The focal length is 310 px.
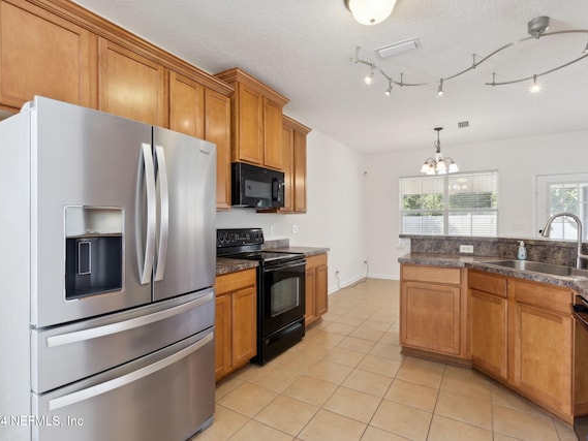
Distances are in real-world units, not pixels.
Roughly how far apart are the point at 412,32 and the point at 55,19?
220 cm

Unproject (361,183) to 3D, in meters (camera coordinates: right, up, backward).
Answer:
(1.42, 0.79, -6.49)

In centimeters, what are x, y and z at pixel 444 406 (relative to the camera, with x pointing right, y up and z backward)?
(104, -128, -212)

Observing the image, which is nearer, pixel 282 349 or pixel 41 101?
pixel 41 101

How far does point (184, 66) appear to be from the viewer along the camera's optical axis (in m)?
2.35

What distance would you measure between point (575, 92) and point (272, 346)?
4.15 meters

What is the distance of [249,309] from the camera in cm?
257

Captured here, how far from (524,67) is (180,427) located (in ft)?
12.4

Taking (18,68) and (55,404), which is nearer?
(55,404)

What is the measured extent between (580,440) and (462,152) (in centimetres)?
501

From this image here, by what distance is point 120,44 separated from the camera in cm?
198

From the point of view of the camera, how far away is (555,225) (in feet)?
16.5

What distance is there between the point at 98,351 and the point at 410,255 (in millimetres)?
2582

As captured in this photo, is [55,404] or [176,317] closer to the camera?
[55,404]

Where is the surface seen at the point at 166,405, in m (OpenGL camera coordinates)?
(-0.66, -0.96, -1.62)

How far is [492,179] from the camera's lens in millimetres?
5526

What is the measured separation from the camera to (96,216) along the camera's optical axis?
4.52 ft

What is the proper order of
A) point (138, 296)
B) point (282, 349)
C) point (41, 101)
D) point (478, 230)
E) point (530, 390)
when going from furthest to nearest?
1. point (478, 230)
2. point (282, 349)
3. point (530, 390)
4. point (138, 296)
5. point (41, 101)

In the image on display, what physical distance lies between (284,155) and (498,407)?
303cm

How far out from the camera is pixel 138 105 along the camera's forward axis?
208 centimetres

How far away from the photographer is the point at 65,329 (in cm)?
127

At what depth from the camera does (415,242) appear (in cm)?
320

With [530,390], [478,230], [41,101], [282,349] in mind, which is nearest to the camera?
[41,101]
